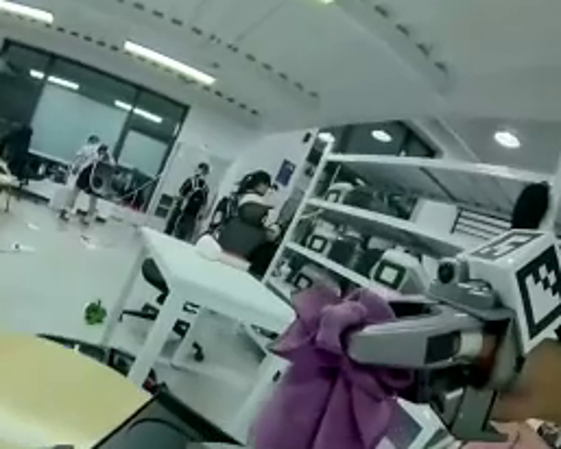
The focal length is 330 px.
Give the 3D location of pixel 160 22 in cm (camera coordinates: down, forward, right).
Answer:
(-251.3, 370.2, -121.2)

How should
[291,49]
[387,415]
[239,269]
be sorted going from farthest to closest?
[291,49] > [239,269] > [387,415]

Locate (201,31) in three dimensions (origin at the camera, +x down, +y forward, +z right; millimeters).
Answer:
(-2374, 3881, -759)

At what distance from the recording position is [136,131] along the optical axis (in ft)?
16.810

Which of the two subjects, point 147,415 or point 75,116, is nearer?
point 147,415

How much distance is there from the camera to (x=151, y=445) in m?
0.258

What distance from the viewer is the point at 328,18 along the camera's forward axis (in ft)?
9.720

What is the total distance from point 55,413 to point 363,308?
341mm

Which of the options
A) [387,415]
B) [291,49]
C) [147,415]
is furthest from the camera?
[291,49]

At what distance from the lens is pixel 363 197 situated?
2935mm

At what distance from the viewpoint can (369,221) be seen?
8.656 feet

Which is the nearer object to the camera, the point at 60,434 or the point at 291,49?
the point at 60,434

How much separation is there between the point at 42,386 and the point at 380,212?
278.4 cm

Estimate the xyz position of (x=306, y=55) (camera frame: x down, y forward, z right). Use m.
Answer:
(-1.833, 3.783, 0.382)

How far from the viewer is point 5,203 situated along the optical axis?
3.351m

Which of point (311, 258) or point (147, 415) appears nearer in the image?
point (147, 415)

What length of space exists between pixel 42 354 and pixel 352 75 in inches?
158.70

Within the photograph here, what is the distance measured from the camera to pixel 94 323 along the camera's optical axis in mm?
1877

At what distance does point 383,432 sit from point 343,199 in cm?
294.3

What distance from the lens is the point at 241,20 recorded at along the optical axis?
345.8cm

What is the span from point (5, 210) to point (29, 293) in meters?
2.259

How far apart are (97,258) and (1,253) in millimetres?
1202

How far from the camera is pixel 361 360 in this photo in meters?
0.234
